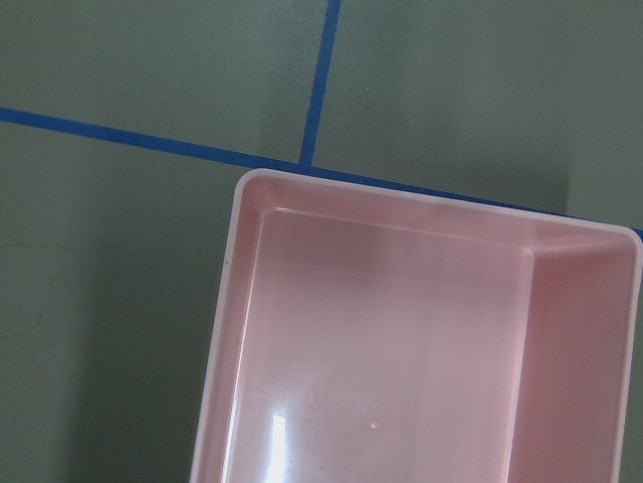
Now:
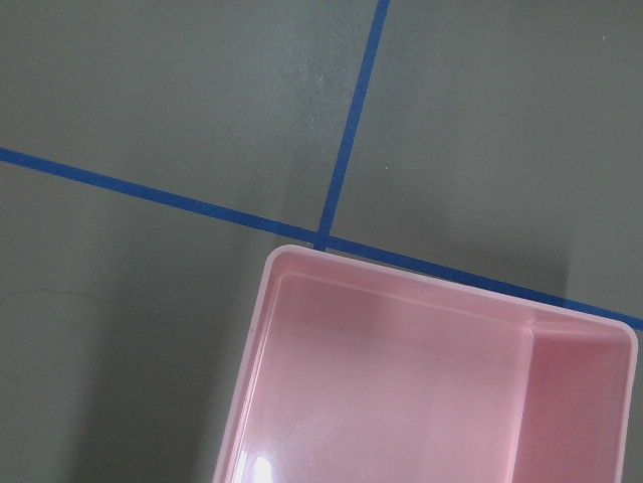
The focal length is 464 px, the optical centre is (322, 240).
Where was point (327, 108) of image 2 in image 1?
[299, 27]
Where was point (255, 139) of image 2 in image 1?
[224, 67]
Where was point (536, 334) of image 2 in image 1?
[536, 254]
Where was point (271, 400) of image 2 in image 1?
[263, 341]
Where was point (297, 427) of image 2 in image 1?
[292, 366]
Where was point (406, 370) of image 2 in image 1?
[401, 301]
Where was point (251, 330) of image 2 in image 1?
[228, 262]
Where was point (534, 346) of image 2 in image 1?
[535, 268]
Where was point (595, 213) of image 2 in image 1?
[595, 123]
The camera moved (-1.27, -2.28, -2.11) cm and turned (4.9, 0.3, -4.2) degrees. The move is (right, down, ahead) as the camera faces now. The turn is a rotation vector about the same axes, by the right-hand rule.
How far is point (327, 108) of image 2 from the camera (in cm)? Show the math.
Match in image 1: (299, 27)
Lens distortion: small
With the camera's turn undone = (299, 27) rotated by (-4.9, -0.3, 4.2) degrees = (311, 72)
Shift in y = 72 − 108 = -36 px
Pixels from centre = 72 − 240 = -168 px
Depth = (focal length × move down − pixels from centre × move ahead) / shift = (464 × (-2.28) − (-168) × (-2.11)) / (-36) = (-1057.92 − 354.48) / (-36) = -1412.4 / (-36) = 39.2 cm
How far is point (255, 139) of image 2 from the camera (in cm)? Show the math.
Match in image 1: (224, 67)
Lens distortion: small
With the camera's turn undone = (224, 67) rotated by (-4.9, -0.3, 4.2) degrees = (235, 104)
Shift in y = 104 − 139 = -35 px
Pixels from centre = 104 − 240 = -136 px
Depth = (focal length × move down − pixels from centre × move ahead) / shift = (464 × (-2.28) − (-136) × (-2.11)) / (-35) = (-1057.92 − 286.96) / (-35) = -1344.88 / (-35) = 38.4 cm
